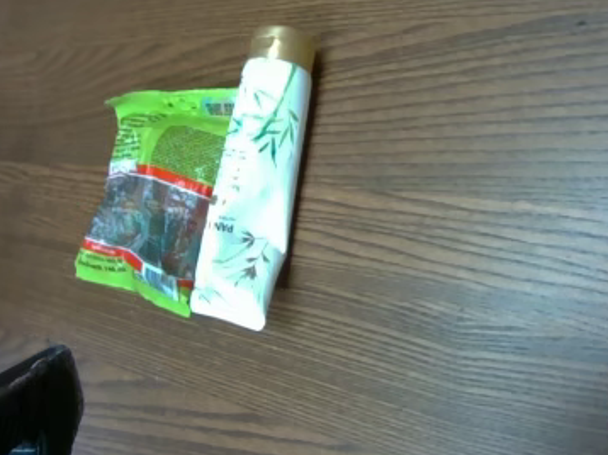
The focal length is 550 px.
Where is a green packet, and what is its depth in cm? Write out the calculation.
Pixel: (141, 243)
Endpoints: (131, 289), (173, 91)
Size in pixels = sqrt((173 - 131)^2 + (289 - 91)^2) = 202 px
Physical size ≈ 15.8 cm
Distance from the camera = focal length * physical size / size in pixels = 550 * 15.8 / 202 = 43.0 cm
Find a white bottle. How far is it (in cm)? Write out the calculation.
Pixel: (248, 230)
Endpoints: (227, 320), (294, 29)
Size in pixels = sqrt((294 - 227)^2 + (320 - 29)^2) = 299 px
Physical size ≈ 20.4 cm
Distance from the camera = focal length * physical size / size in pixels = 550 * 20.4 / 299 = 37.5 cm
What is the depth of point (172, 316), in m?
0.43
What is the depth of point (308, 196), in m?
0.40
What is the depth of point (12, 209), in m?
0.55
